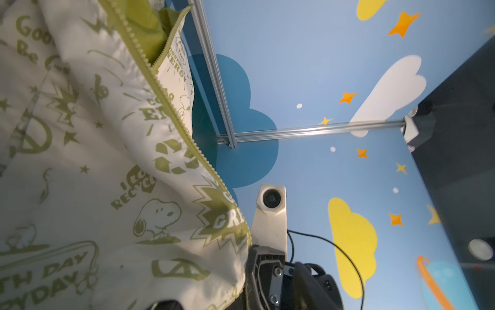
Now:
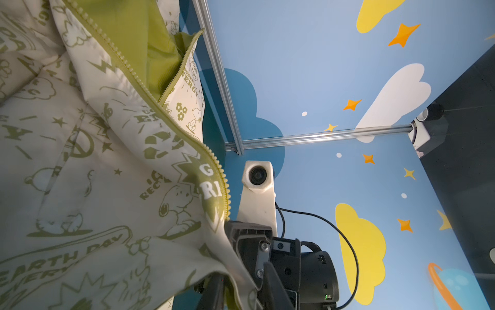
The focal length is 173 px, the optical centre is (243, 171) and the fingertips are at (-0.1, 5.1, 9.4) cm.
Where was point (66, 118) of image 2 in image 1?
[12, 99]
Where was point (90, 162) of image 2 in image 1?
[47, 158]
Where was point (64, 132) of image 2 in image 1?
[10, 119]
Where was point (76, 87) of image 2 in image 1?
[28, 56]
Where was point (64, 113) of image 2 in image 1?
[10, 93]
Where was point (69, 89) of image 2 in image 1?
[16, 59]
